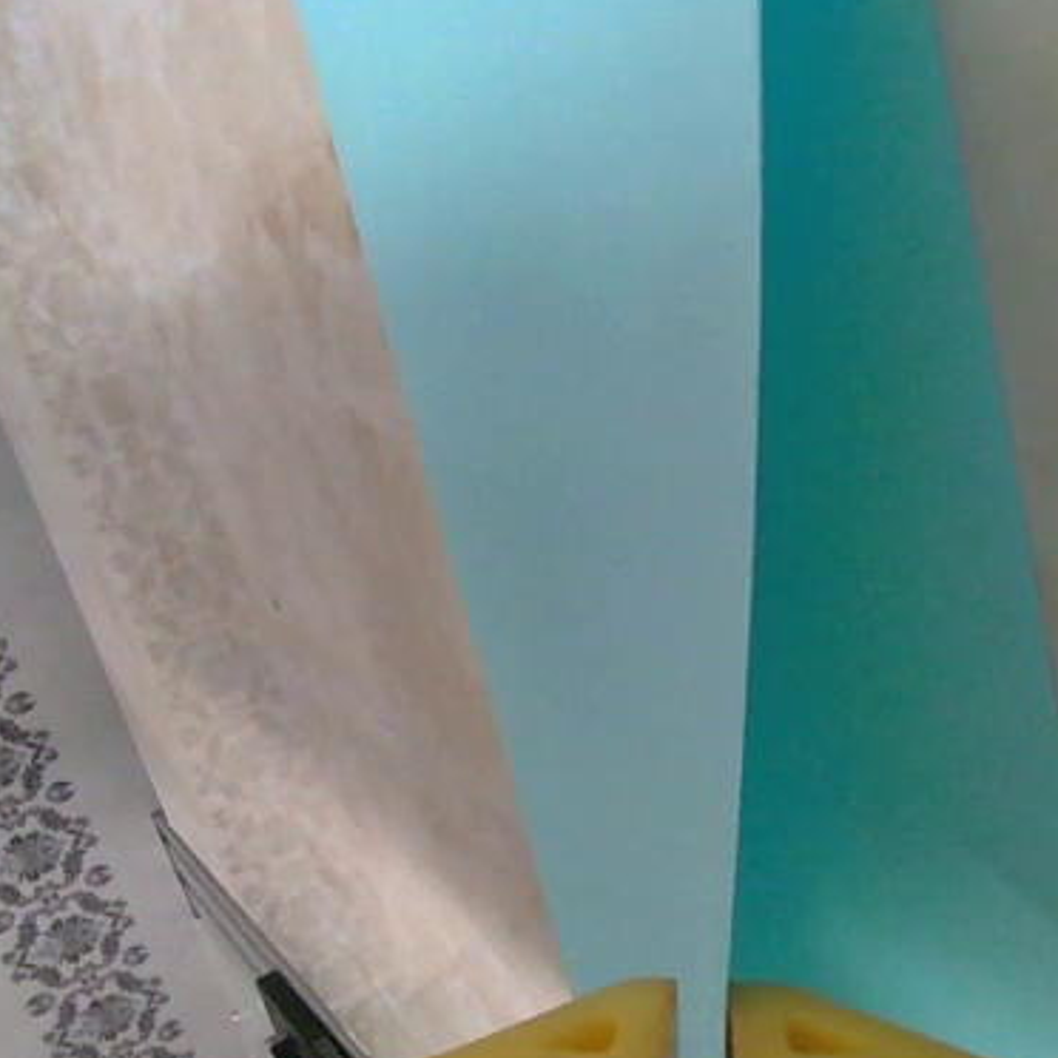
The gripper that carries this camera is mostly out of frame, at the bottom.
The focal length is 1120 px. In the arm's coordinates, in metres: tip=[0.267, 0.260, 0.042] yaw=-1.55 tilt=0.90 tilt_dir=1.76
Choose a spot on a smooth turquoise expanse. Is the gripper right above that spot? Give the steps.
Smooth turquoise expanse: pixel (908, 863)
Going straight down, the gripper lands at: (946, 863)
Offset right in the picture ≈ -0.004 m
Offset up in the picture ≈ -0.004 m
Picture right, in the arm's axes = (cos(yaw), sin(yaw)) = (cos(-1.55), sin(-1.55)) = (0.021, -1.000)
Picture up, in the arm's axes = (-sin(yaw), cos(yaw)) = (1.000, 0.021)
Move = offset right * picture right + offset up * picture up = -0.004 * (0.021, -1.000) + (-0.004) * (1.000, 0.021) = (-0.004, 0.004) m
Goal = tip + move = (0.267, 0.260) + (-0.004, 0.004) = (0.263, 0.264) m
Distance to move = sqrt((-0.004)^2 + 0.004^2) = 0.006 m
Lined up (within 0.02 m)? 0.006 < 0.02, so yes
